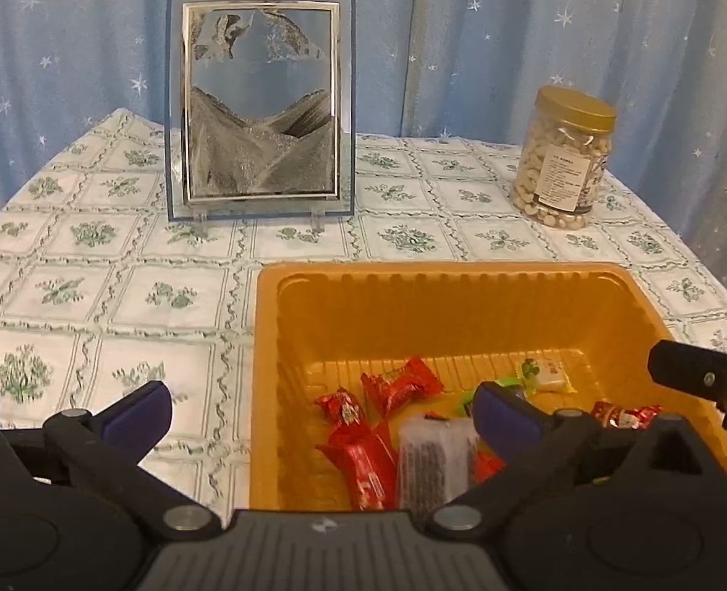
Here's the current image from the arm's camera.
Q1. depth check: point (244, 115) vs point (140, 490), which is farther
Tell me briefly.
A1. Looks like point (244, 115).

Q2. How far away does point (295, 395) sit from the point where this was shot? (Unit: inches) Tell me briefly.
A2. About 10.0 inches.

Q3. Which is farther from the spot the photo was taken from, point (33, 226) or point (516, 510)? Tell me briefly.
A3. Point (33, 226).

Q4. Can you tell me whether point (535, 257) or point (489, 349) is closer to the camera? Answer in a sentence.
A4. It's point (489, 349).

